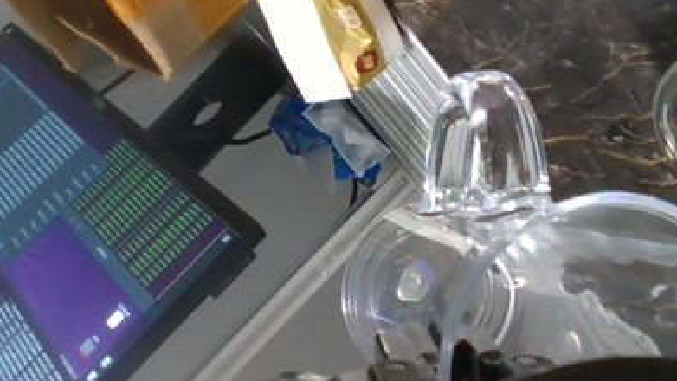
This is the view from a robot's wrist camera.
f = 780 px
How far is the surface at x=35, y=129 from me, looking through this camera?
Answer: 78.4 cm, roughly.
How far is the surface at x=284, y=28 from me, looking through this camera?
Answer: 53.4 cm, roughly.
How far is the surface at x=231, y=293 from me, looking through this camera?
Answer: 81.6 cm, roughly.
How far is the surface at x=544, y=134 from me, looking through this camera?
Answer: 52.3 cm, roughly.
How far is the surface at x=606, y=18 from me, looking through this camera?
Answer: 38.6 cm, roughly.
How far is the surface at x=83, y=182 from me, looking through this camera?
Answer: 70.2 cm, roughly.
